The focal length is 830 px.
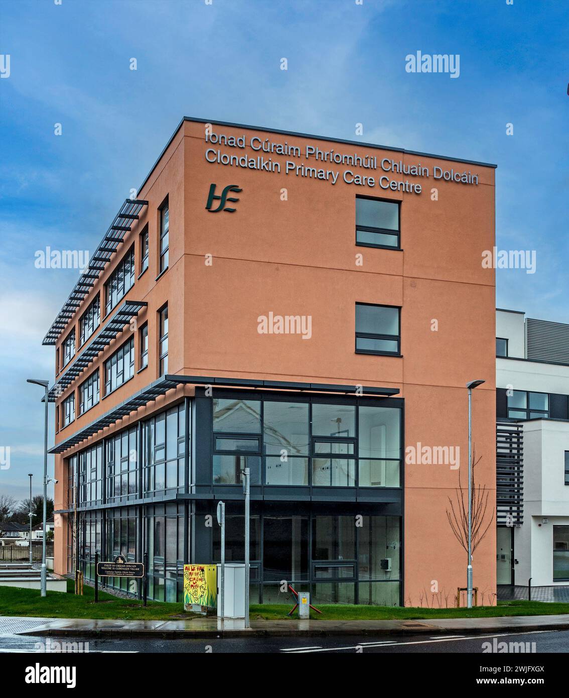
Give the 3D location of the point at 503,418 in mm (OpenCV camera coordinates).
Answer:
(10810, 3405, 40844)

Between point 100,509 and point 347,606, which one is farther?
point 100,509

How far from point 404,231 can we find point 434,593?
1203cm

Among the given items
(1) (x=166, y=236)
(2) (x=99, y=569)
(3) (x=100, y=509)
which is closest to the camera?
(2) (x=99, y=569)

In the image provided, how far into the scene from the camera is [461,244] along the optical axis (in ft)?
95.5

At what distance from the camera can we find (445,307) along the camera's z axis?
93.8ft

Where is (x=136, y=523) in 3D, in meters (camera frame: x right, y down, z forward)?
(-5.56, 6.56, 31.12)

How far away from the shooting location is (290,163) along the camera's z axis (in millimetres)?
27141

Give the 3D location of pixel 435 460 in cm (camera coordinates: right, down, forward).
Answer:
(502, 370, 2753)

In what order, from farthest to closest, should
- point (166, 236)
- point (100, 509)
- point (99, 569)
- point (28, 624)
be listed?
point (100, 509) → point (166, 236) → point (99, 569) → point (28, 624)

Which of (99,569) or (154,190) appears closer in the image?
(99,569)

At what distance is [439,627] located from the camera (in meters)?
19.5

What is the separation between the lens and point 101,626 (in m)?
18.7

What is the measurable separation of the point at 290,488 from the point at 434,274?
909 cm

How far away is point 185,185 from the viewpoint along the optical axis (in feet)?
84.5

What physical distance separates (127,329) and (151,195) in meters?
6.07

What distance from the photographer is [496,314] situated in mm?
45875

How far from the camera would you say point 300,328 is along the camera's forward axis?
87.1ft

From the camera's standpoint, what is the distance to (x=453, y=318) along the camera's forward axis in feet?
94.0

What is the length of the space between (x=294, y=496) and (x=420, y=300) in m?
8.19

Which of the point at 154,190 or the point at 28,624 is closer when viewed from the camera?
the point at 28,624

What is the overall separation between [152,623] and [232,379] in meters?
8.04

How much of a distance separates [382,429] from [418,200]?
8.04 meters
